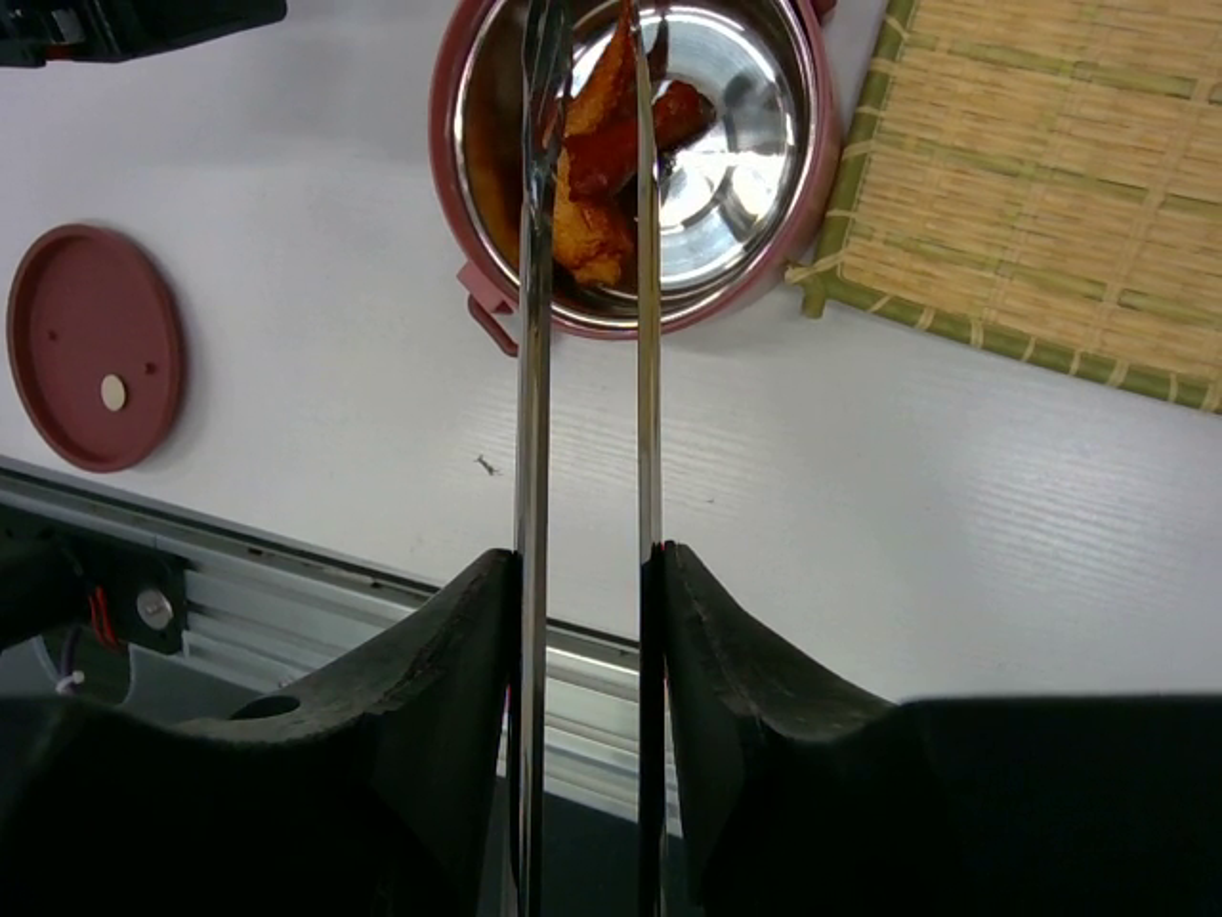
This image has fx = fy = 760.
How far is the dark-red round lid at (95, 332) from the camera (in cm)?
45.9
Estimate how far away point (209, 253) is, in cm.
41.1
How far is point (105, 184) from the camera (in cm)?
42.5
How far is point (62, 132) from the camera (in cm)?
42.7
